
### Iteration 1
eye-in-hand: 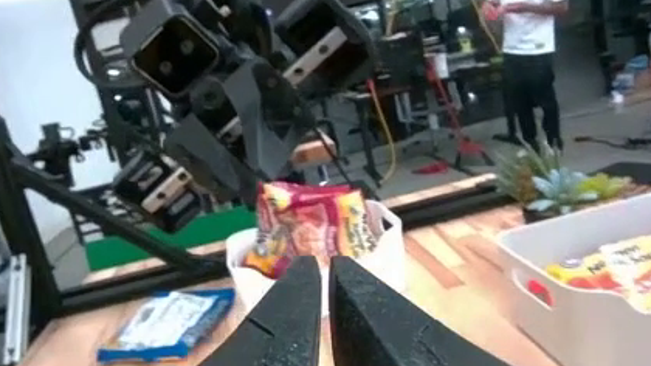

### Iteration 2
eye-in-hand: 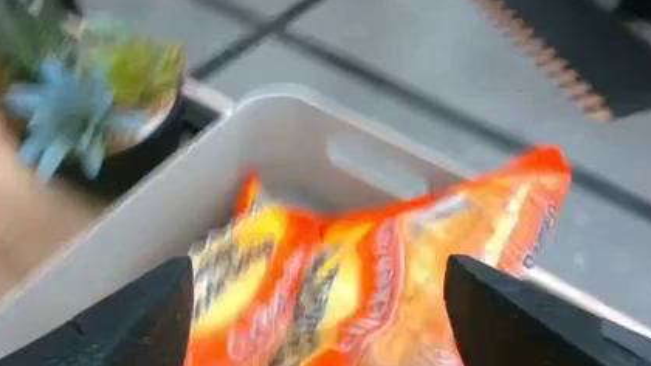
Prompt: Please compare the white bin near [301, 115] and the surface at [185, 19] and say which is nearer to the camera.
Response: The white bin near [301, 115] is closest.

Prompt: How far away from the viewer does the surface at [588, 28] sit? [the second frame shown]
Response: That's 199.2 centimeters.

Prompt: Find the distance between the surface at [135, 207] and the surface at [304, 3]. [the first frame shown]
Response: Close to 16.9 centimeters.

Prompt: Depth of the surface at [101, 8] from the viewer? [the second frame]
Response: Close to 182.7 centimeters.

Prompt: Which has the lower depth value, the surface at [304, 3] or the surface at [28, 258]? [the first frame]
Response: The surface at [304, 3] is nearer the lens.

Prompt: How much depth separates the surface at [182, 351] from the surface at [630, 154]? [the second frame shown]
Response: That's about 150.2 centimeters.

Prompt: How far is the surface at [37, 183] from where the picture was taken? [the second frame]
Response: It's about 30.1 centimeters away.

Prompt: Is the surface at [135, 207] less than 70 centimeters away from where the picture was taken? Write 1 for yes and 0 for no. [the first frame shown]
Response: 1

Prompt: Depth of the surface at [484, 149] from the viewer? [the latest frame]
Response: About 151.5 centimeters from the camera.

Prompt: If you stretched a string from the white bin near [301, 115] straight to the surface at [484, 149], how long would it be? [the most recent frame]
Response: Straight line: 134.3 centimeters.

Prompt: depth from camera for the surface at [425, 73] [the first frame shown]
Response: Looks like 440.0 centimeters.

